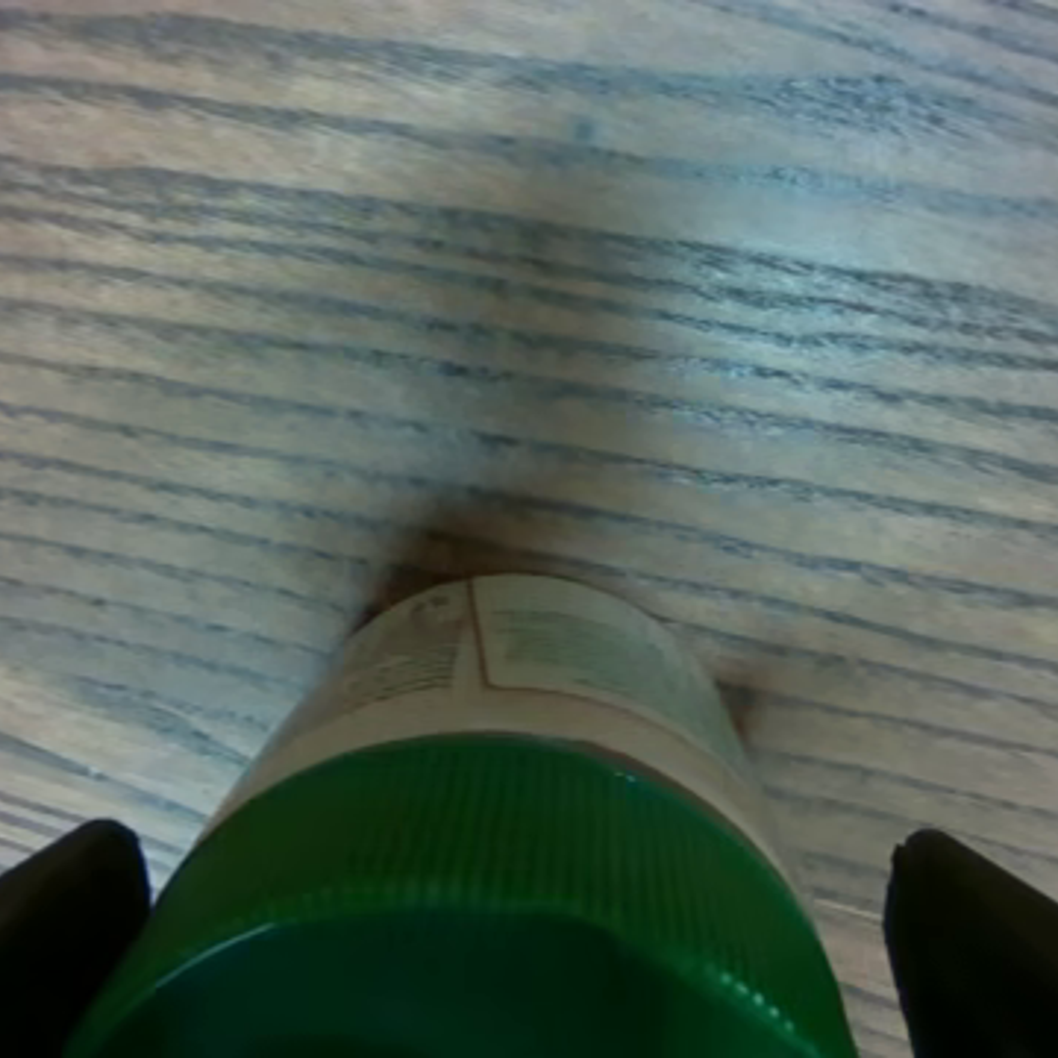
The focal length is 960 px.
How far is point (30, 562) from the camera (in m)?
0.15
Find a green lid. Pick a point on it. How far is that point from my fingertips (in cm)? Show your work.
Where the fingertips would meet: pixel (521, 874), depth ~ 9.5 cm
Green lid: pixel (468, 894), depth ~ 6.4 cm
Forward = object depth - fingertip depth = 6.4 - 9.5 = -3.1 cm
Right of the fingertips ~ -0.3 cm
Down from the fingertips ~ -1.0 cm
Distance = sqrt(forward**2 + right**2 + down**2) = sqrt((-3.1)**2 + (-0.3)**2 + (-1.0)**2) = 3.3 cm
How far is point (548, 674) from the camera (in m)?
0.10
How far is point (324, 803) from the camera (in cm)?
7.4
